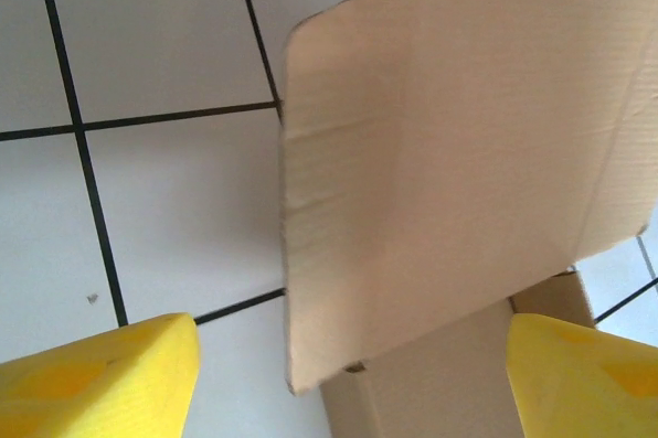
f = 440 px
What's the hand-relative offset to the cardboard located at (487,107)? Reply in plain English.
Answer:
The fingertips need to go 2.0in right, 1.0in up and 3.3in forward.
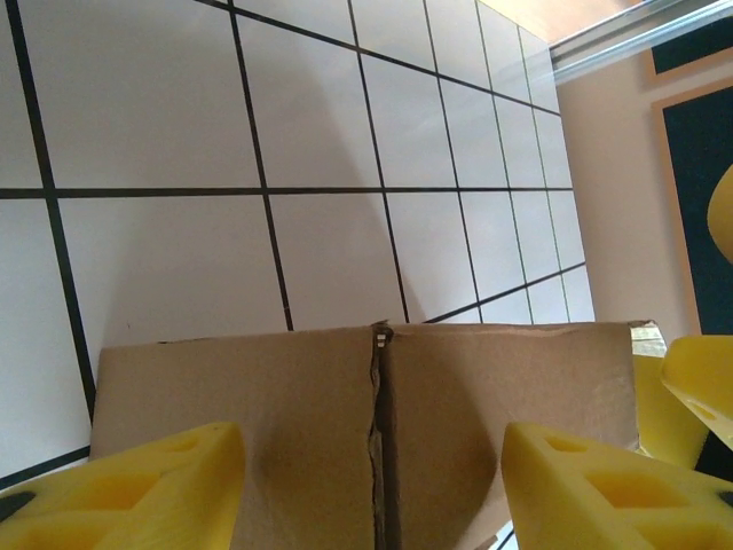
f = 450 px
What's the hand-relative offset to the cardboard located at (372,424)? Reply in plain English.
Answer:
The fingertips need to go 0.0in right, 0.6in up and 0.4in back.
